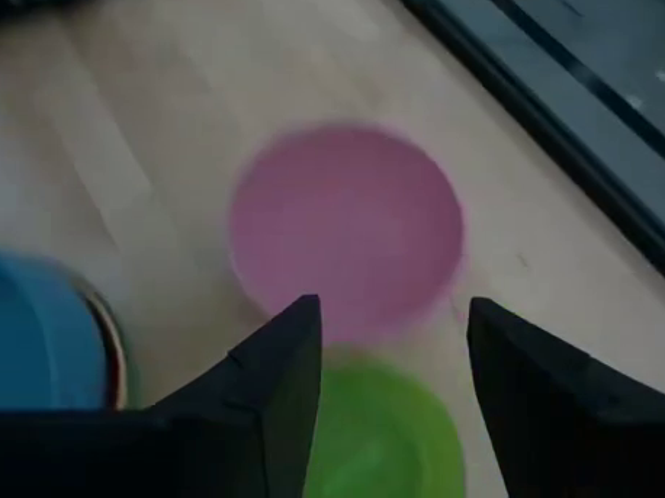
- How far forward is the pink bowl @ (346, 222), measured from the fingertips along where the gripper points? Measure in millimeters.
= 244
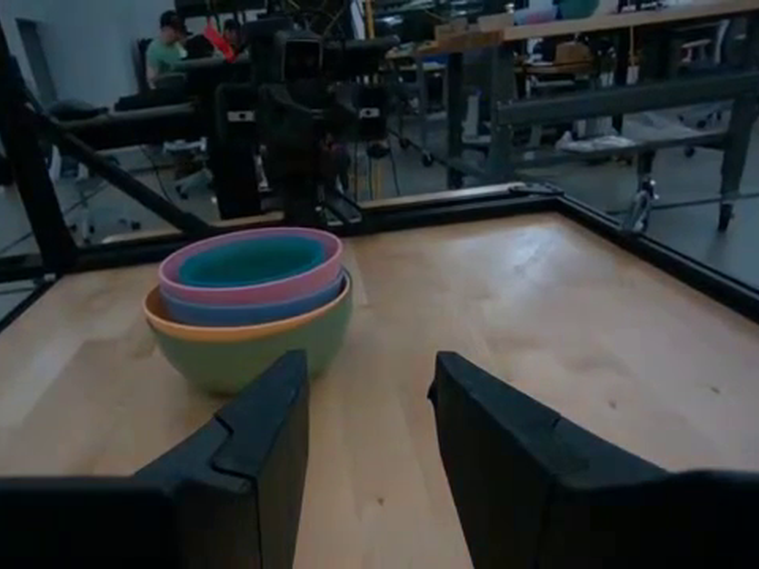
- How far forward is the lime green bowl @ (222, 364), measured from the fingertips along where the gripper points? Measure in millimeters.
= 227
